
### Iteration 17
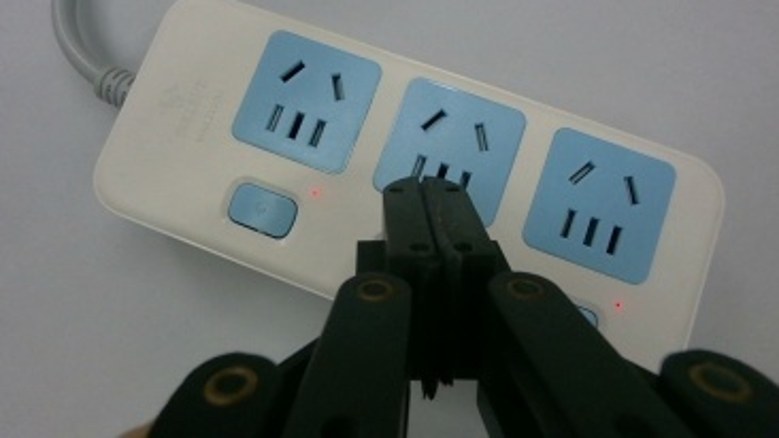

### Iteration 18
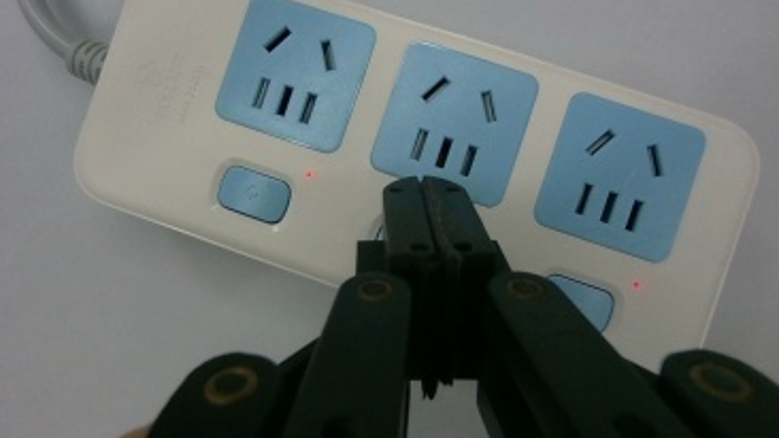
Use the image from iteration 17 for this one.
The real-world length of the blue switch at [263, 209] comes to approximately 18 millimetres.
